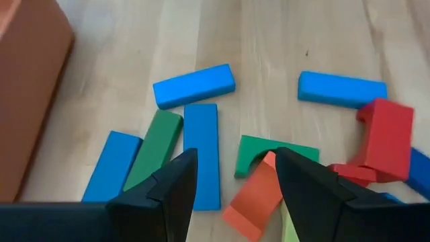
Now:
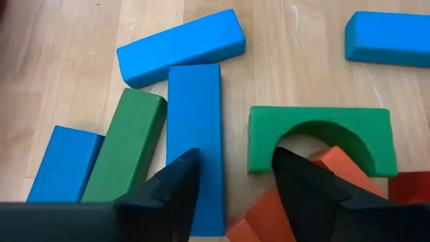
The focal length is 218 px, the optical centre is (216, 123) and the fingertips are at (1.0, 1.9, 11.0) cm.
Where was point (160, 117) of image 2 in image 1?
[179, 128]
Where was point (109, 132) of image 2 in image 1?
[146, 137]
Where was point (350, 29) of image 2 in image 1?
[300, 81]
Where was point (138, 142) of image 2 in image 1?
[165, 144]
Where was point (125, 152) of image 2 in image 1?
[157, 150]
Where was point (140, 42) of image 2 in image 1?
[167, 81]
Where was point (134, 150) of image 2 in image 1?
[162, 149]
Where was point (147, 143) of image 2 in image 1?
[171, 144]
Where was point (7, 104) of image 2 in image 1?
[72, 114]
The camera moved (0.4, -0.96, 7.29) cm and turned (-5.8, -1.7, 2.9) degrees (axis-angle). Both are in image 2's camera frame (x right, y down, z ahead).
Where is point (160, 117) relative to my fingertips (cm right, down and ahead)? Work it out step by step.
In image 1: (179, 128)
Lens distortion: small
With the camera's turn undone = (179, 128) rotated by (5.8, 1.7, -2.9) degrees = (185, 108)
Disparity in x = 185 - 160 = 25 px
Pixels from centre = 185 - 216 = -31 px
Depth = (focal length × move right - pixels from centre × move ahead) / disparity = (218 × 0.4 - (-31) × 7.29) / 25 = (87.2 - (-225.99)) / 25 = 313.19 / 25 = 12.5 cm
Right of the camera = (x - centre x) × depth / focal length = (160 - 216) × 12.5 / 218 = -3.2 cm
Down from the camera = (y - centre y) × depth / focal length = (117 - 123) × 12.5 / 218 = -0.3 cm
From the fingertips = (right, down, depth) - fingertips = (-3.2, -0.3, 12.5) - (1.0, 1.9, 11.0) = (-4.2, -2.2, 1.5) cm
Would the fingertips close on that exact spot? no
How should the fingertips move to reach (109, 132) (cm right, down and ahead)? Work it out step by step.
In image 1: (146, 137)
Lens distortion: small
With the camera's turn undone = (146, 137) rotated by (5.8, 1.7, -2.9) degrees = (153, 118)
Disparity in x = 153 - 109 = 44 px
Pixels from centre = 153 - 216 = -63 px
Depth = (focal length × move right - pixels from centre × move ahead) / disparity = (218 × 0.4 - (-63) × 7.29) / 44 = (87.2 - (-459.27)) / 44 = 546.47 / 44 = 12.4 cm
Right of the camera = (x - centre x) × depth / focal length = (109 - 216) × 12.4 / 218 = -6.1 cm
Down from the camera = (y - centre y) × depth / focal length = (132 - 123) × 12.4 / 218 = 0.5 cm
From the fingertips = (right, down, depth) - fingertips = (-6.1, 0.5, 12.4) - (1.0, 1.9, 11.0) = (-7.1, -1.4, 1.4) cm
Would the fingertips close on that exact spot? no
